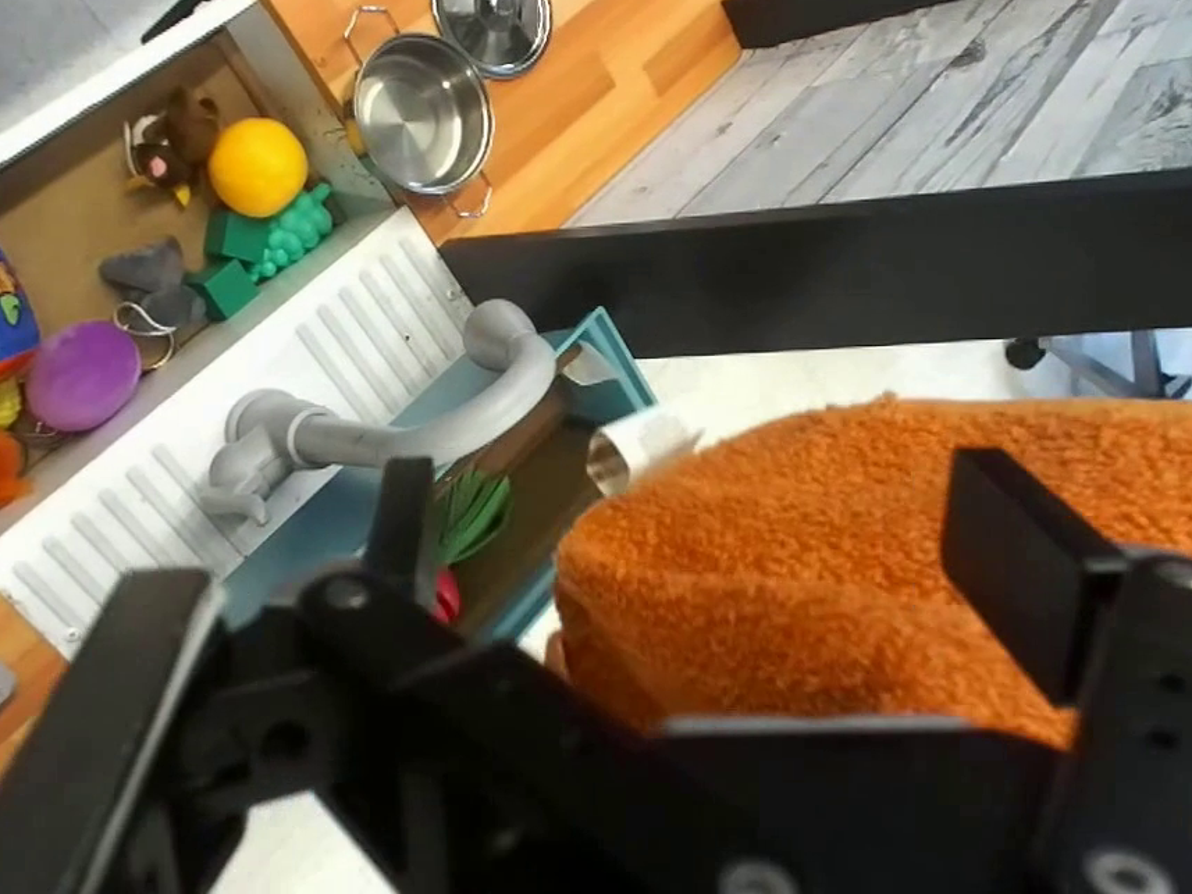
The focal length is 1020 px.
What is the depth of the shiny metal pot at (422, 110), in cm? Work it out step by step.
Real span ≈ 8.5 cm
Edge pixels: (353, 118), (490, 104)
Span in pixels = √((490 − 353)² + (118 − 104)²) = 138 px
Depth = focal length × real span ÷ span in pixels = 1020 × 8.5 ÷ 138 = 62.8 cm
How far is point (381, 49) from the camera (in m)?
0.599
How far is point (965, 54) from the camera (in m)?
0.580
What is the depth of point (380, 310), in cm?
62.1
